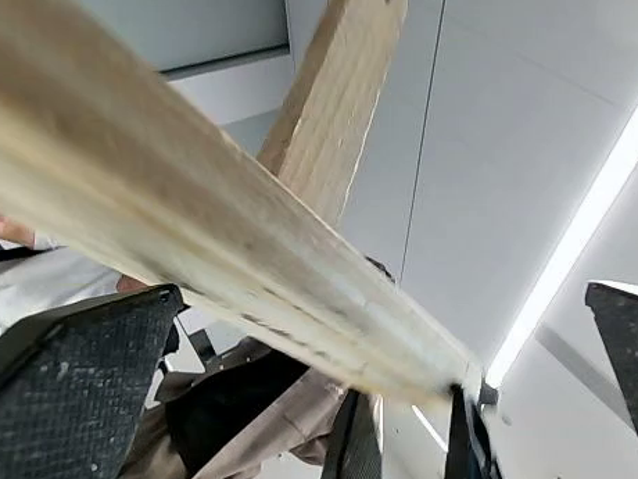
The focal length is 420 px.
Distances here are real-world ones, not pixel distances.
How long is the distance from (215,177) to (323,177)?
0.216 ft

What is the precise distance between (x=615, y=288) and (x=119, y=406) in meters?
0.10

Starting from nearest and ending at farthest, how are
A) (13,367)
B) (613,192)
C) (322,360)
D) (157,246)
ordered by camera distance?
1. (13,367)
2. (157,246)
3. (322,360)
4. (613,192)

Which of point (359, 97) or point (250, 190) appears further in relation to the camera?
point (359, 97)

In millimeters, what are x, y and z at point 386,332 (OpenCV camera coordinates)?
(18, 25, 110)

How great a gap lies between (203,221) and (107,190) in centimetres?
1.4

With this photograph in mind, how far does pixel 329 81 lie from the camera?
0.454 ft

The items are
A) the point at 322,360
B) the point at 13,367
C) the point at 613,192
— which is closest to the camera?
the point at 13,367

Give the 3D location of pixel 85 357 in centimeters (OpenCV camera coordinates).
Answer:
(-3.5, 1.8, 6.8)

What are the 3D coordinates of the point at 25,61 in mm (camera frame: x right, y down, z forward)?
(-36, -22, 58)

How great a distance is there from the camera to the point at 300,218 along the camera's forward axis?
0.09 meters

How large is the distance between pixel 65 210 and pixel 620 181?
1.46m

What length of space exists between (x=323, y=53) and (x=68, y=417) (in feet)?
0.39

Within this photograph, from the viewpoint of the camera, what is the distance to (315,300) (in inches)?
3.59

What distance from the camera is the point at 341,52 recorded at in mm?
145

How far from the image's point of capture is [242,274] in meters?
0.08

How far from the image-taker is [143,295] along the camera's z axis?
8.2cm

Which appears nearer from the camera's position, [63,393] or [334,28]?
[63,393]

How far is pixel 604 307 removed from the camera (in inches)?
3.21

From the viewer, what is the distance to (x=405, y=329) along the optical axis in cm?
11.6

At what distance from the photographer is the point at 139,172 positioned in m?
0.07

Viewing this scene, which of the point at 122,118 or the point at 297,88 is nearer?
the point at 122,118
